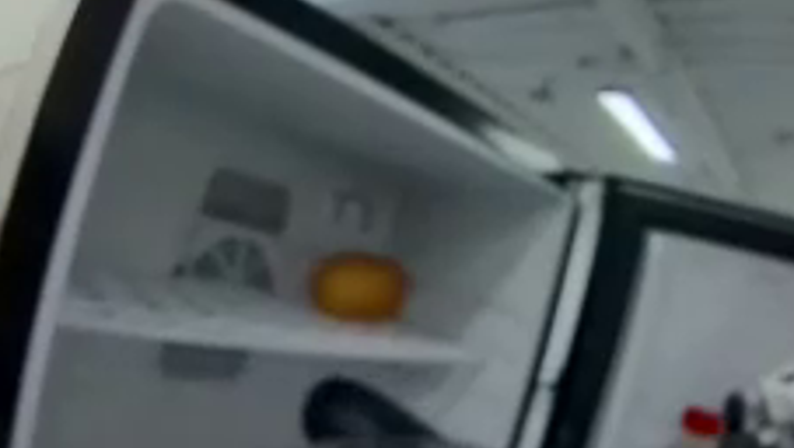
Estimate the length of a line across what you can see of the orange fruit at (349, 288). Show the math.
Real size ≈ 8.7 cm
Edges: (309, 288), (407, 288)
Size in pixels = 407 - 309 = 98 px
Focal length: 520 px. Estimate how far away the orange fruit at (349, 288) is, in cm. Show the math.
Distance from the camera = focal length * real size / size in pixels = 520 * 8.7 / 98 = 46.2 cm
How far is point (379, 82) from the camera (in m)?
0.288
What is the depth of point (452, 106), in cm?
32.6
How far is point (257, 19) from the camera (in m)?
0.234
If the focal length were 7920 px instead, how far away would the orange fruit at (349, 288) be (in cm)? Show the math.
Distance from the camera = focal length * real size / size in pixels = 7920 * 8.7 / 98 = 703.1 cm
